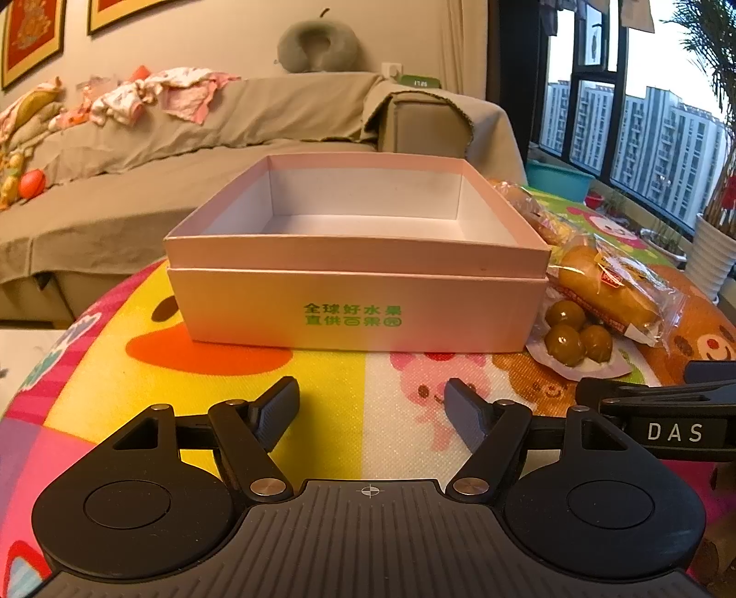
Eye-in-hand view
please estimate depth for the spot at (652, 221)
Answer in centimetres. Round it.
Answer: 170 cm.
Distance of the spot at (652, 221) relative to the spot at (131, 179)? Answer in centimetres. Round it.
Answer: 283 cm or so.
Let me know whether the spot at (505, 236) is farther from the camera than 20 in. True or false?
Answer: False
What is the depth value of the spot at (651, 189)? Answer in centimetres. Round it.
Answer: The depth is 177 cm.
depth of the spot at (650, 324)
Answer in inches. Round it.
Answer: 6 in or so.
